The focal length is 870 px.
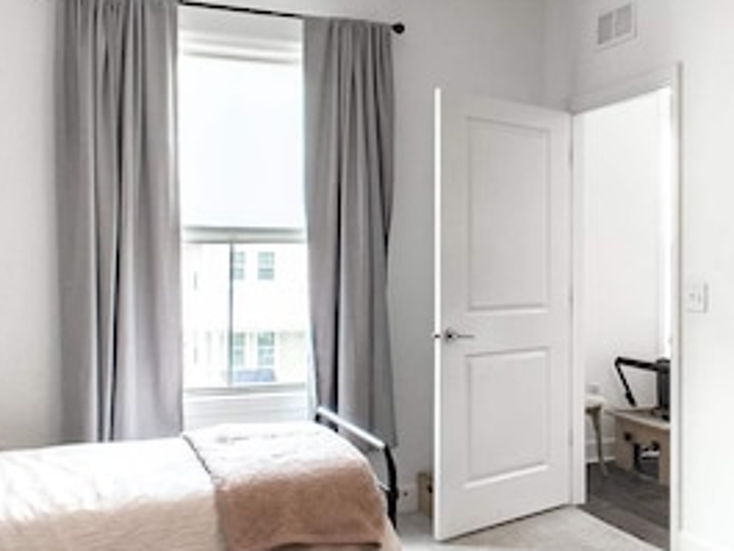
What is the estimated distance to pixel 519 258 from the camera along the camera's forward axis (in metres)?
4.17

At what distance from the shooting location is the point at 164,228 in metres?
4.02

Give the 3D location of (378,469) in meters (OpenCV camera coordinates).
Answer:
(0.08, 0.99, 4.41)

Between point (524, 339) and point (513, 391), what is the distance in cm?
26

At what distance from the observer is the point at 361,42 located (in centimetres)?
432

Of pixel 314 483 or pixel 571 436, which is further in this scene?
pixel 571 436

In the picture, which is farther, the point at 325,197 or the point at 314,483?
the point at 325,197

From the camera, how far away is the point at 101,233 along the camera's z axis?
393cm

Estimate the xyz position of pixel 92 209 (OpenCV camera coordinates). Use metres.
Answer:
(-1.14, -0.28, 3.92)

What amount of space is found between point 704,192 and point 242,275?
2228 millimetres

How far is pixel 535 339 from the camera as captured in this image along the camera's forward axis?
423cm

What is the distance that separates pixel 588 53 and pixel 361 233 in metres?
1.47

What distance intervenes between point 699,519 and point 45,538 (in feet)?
8.12

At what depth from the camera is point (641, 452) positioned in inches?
206

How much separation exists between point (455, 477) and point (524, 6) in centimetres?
256

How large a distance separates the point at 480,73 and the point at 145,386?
2.31 m

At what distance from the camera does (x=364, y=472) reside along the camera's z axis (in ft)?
9.45

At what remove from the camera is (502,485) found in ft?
13.4

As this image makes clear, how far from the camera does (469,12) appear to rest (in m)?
4.59

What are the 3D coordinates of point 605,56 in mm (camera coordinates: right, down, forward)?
(1183, -1076, 4164)

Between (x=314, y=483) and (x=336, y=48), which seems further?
(x=336, y=48)
